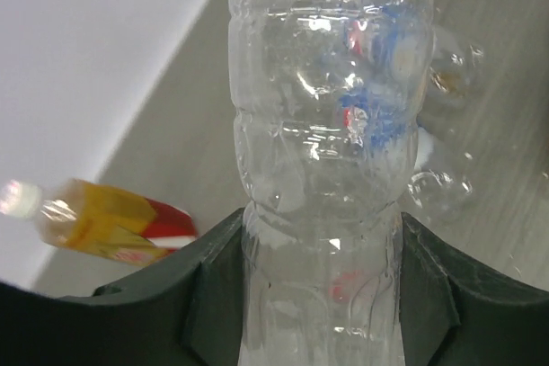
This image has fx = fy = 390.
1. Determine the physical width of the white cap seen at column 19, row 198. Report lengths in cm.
about 3.5 cm
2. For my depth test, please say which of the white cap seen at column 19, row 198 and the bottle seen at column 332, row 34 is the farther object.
the white cap
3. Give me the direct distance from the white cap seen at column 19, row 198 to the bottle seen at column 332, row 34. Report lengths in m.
about 0.347 m
